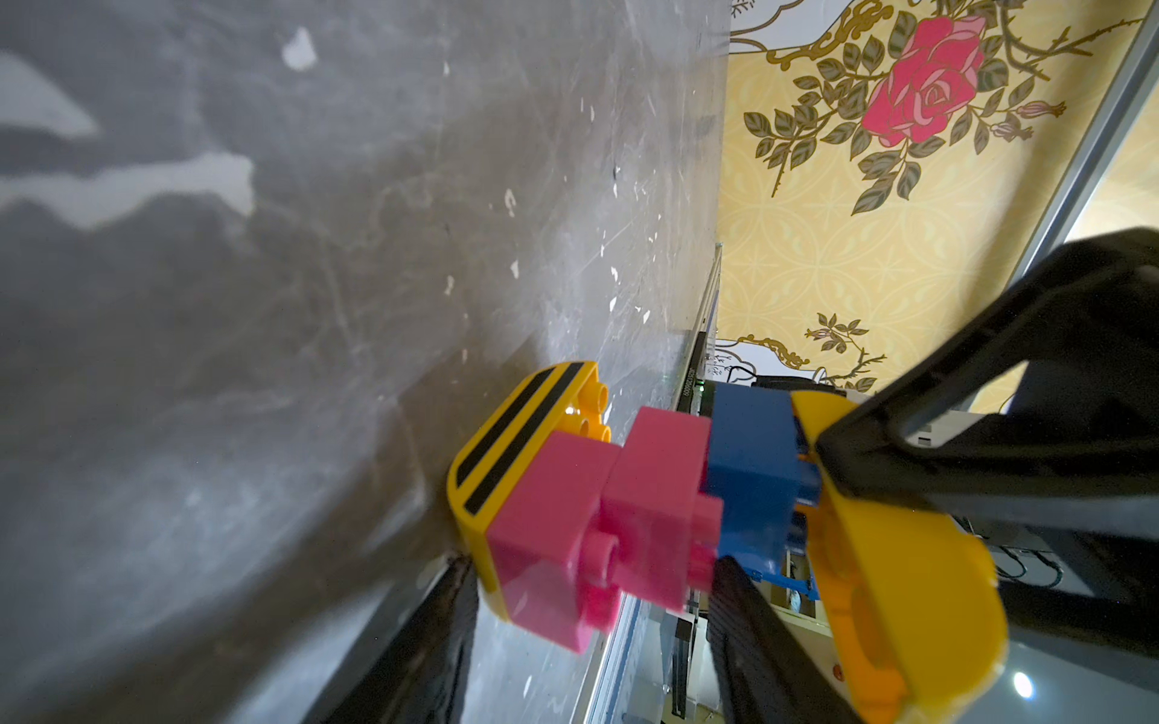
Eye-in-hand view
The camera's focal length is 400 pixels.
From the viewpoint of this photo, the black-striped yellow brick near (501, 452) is 0.097m away.
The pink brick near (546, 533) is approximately 0.026m in width.
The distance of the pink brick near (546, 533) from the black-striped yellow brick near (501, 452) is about 0.024m.
